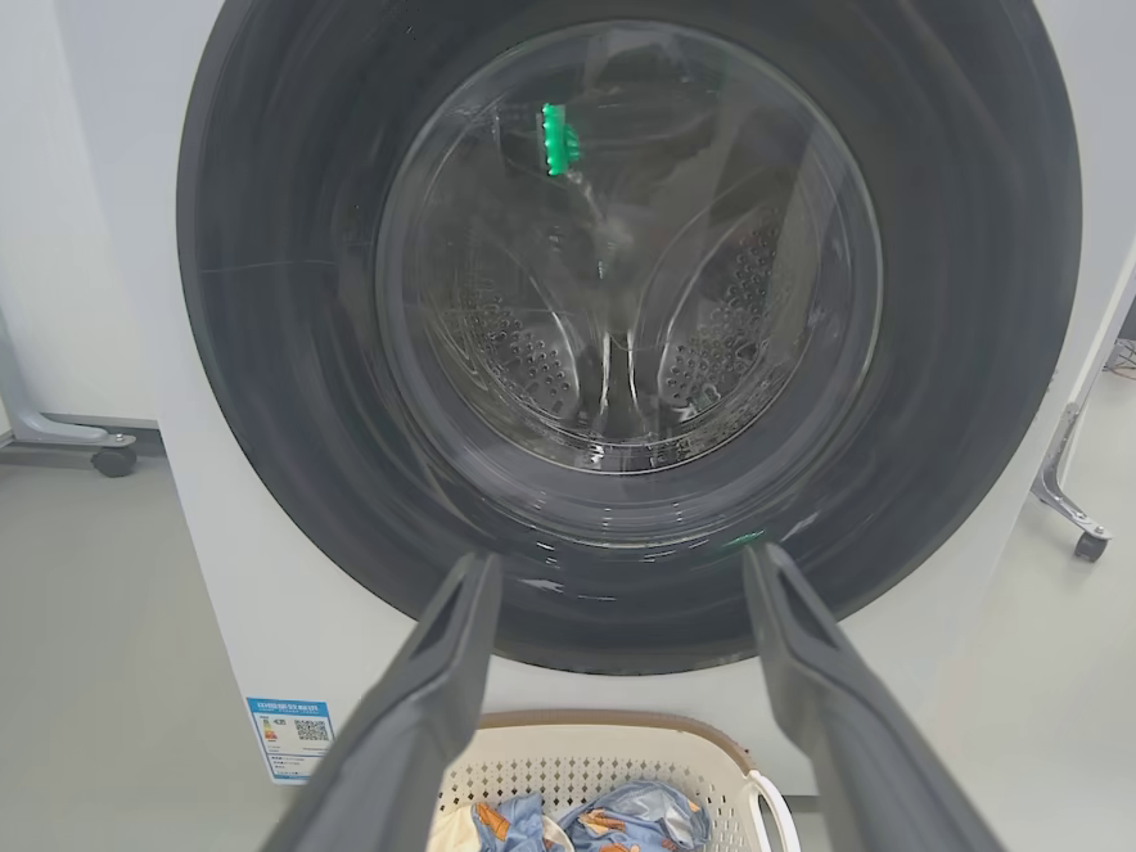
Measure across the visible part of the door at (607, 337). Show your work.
Actual size ≈ 45.7 cm
Opposite edges: (194, 337), (1063, 337)
Size in pixels = 1063 − 194 = 869 px
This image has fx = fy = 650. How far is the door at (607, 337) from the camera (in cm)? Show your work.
Distance = focal length × actual size / size in pixels = 650 × 45.7 / 869 = 34.2 cm
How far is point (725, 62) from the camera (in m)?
0.322
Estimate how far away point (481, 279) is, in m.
0.400
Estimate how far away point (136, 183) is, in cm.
32.3
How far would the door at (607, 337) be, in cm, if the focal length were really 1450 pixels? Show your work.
Distance = focal length × actual size / size in pixels = 1450 × 45.7 / 869 = 76.3 cm
